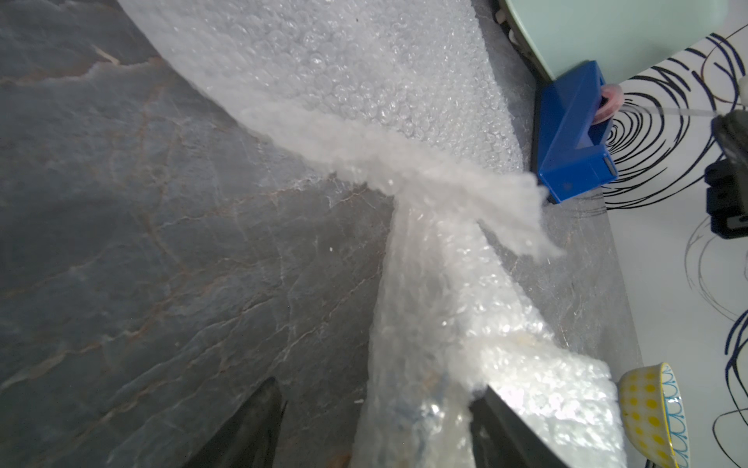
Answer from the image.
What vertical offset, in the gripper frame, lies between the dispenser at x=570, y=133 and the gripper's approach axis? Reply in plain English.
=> You need 5.3 cm up.
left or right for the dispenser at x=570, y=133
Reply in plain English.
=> Right, no doubt.
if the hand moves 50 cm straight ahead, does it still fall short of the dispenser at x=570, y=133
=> No
